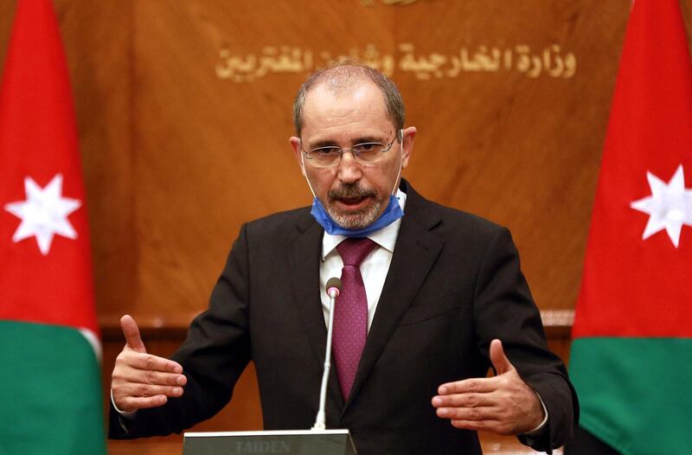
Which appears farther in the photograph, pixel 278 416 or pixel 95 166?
pixel 95 166

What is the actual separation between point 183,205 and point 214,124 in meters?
0.33

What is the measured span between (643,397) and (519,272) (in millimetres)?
1515

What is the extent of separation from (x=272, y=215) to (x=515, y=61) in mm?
2193

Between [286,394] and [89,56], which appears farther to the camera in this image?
[89,56]

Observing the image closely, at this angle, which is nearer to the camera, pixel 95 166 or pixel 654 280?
pixel 654 280

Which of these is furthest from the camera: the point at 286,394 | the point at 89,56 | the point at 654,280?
the point at 89,56

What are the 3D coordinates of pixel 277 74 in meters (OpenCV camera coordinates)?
(-0.26, -0.57, 7.24)

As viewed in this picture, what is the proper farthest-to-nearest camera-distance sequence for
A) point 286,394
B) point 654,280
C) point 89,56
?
point 89,56 > point 654,280 > point 286,394

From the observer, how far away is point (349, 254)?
15.8 ft

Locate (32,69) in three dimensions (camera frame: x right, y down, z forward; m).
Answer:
(-1.02, -0.52, 6.35)

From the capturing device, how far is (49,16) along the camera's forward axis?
252 inches

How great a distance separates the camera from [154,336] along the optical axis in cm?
718

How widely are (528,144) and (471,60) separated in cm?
38

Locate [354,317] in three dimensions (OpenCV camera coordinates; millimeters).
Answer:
(19, 212, 4598)

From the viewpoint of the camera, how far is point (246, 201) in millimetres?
7289

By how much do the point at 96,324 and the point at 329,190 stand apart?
6.14 ft

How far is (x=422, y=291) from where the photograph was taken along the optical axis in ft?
15.3

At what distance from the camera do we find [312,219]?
509cm

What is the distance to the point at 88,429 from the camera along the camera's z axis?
612 cm

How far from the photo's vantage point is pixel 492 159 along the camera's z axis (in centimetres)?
725

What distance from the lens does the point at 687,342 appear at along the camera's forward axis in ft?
19.9

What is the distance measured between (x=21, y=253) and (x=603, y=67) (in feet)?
7.65
